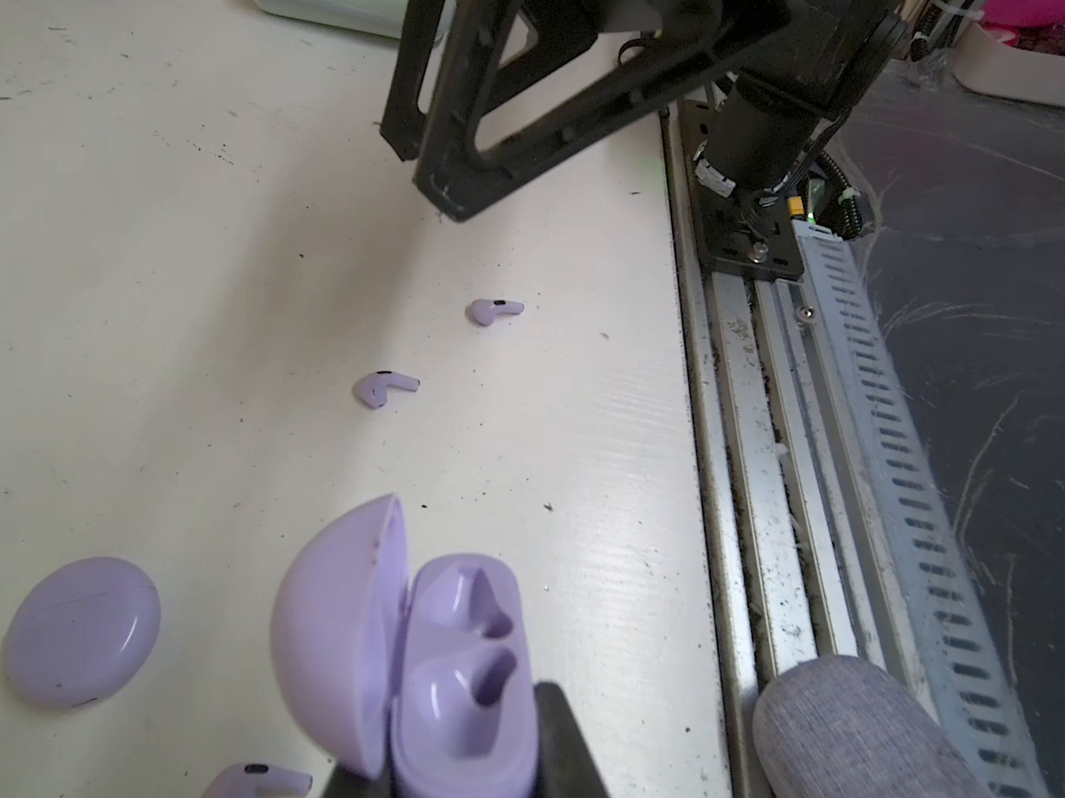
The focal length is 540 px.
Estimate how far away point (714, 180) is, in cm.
39.6
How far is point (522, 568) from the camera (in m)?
0.247
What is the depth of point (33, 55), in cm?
41.4
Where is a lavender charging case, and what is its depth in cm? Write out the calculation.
Location: (406, 677)
Edges: (311, 540), (531, 791)
Size in the image = √((531 − 311)² + (791 − 540)²) = 334 px
Real size ≈ 4.6 cm
Distance from the camera = focal length × real size ÷ size in the image = 540 × 4.6 ÷ 334 = 7.4 cm
